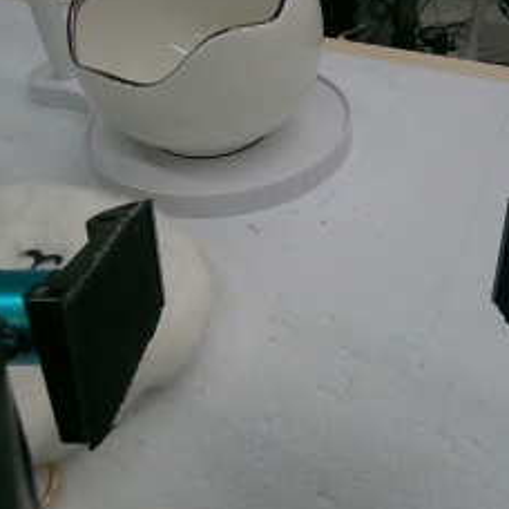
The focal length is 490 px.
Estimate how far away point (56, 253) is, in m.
0.23
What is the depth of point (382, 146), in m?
0.30
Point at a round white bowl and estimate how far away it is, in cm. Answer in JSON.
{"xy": [197, 59], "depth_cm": 20.8}
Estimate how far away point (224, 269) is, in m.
0.23
